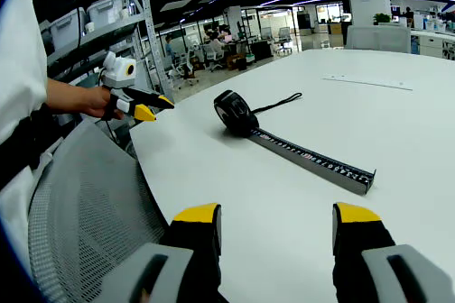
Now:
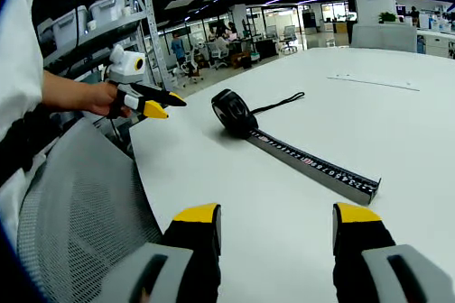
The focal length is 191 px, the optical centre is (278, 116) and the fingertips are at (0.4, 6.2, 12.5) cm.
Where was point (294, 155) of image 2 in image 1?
[295, 151]
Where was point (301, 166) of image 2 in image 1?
[302, 161]
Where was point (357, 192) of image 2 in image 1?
[353, 183]
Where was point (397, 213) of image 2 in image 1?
[393, 207]
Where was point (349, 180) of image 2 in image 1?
[347, 173]
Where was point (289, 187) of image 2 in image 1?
[290, 180]
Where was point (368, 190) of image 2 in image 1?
[364, 181]
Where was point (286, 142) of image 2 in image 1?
[286, 139]
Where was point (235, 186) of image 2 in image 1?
[237, 184]
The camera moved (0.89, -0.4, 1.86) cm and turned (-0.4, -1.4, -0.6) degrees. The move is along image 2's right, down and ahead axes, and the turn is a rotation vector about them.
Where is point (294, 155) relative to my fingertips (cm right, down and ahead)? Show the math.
In image 1: (295, 151)
Lens distortion: small
With the camera's turn undone = (295, 151) rotated by (0.4, 1.4, 0.6) degrees = (299, 150)
Disparity in x = 299 - 294 = 5 px, too small to triangulate
Estimated depth ≈ 26.9 cm
Right of the camera = (x - centre x) × depth / focal length = (294 - 278) × 26.9 / 191 = 2.3 cm
Down from the camera = (y - centre y) × depth / focal length = (155 - 116) × 26.9 / 191 = 5.5 cm
Offset = (right, down, depth) - fingertips = (2.3, 5.5, 26.9) - (0.4, 6.2, 12.5) = (1.9, -0.7, 14.4) cm
If I closed now, would that point be between the fingertips? no
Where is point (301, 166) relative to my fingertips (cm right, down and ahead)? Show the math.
In image 1: (302, 161)
Lens distortion: small
With the camera's turn undone = (302, 161) rotated by (0.4, 1.4, 0.6) degrees = (306, 160)
Disparity in y = 160 - 166 = -6 px, too small to triangulate
Estimated depth ≈ 25.1 cm
Right of the camera ≈ 3.1 cm
Down from the camera ≈ 6.8 cm
Offset = (right, down, depth) - fingertips = (3.1, 6.8, 25.1) - (0.4, 6.2, 12.5) = (2.7, 0.6, 12.6) cm
If I closed now, would that point be between the fingertips? no
